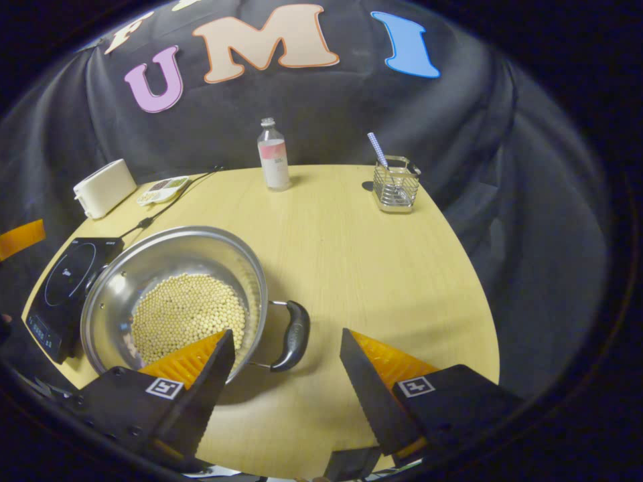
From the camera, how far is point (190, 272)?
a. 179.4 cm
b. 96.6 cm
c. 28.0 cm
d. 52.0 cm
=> c
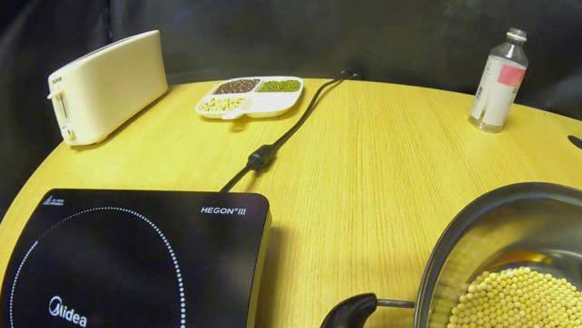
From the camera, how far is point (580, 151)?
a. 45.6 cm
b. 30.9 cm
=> b
